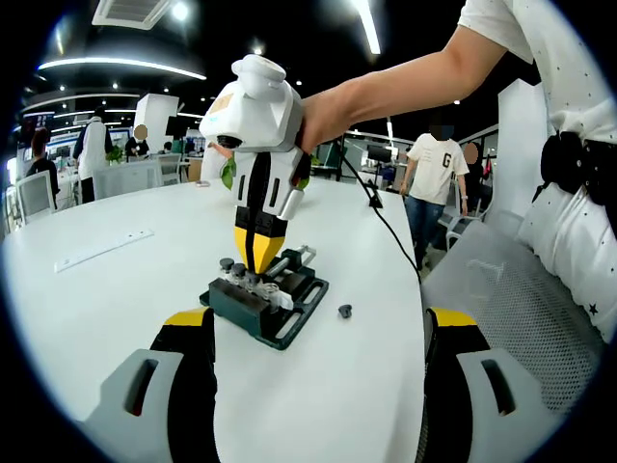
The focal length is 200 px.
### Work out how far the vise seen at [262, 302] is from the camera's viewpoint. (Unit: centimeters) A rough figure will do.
20cm, roughly.

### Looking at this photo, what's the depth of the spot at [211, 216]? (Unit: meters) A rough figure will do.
I'd estimate 0.56m.

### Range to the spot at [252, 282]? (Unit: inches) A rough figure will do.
It's 9in away.

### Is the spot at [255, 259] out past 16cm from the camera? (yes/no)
Yes

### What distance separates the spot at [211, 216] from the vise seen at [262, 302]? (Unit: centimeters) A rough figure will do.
~45cm

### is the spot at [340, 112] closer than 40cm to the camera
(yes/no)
Yes

